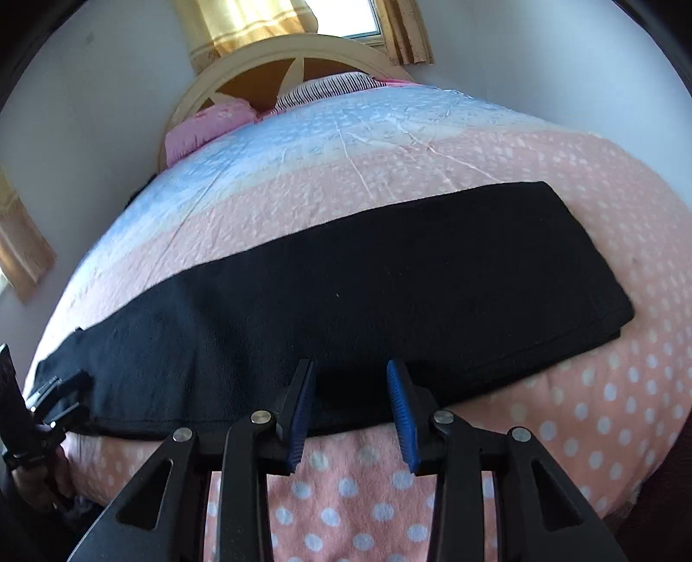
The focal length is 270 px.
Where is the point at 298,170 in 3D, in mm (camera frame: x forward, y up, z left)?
(374, 197, 78)

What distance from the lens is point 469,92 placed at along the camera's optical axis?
1.38 m

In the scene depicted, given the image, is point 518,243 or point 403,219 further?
point 403,219

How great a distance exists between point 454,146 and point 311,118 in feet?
1.93

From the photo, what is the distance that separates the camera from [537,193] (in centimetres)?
16.0

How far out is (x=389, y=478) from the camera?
0.10 m

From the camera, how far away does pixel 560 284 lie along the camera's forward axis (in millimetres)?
112

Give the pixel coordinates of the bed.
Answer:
(584, 415)

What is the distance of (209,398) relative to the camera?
0.430ft

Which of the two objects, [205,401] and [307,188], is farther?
[307,188]

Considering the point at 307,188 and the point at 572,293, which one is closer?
the point at 572,293

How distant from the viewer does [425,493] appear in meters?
0.09

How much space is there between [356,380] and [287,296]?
6.8 centimetres

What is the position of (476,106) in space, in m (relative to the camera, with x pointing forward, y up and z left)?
(0.515, 0.510, -0.342)

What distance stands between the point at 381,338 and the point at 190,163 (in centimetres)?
119.1

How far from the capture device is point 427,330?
121mm

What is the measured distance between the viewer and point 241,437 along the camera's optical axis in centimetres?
6.1

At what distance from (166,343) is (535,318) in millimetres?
240

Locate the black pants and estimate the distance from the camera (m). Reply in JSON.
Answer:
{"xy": [346, 285], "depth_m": 0.149}
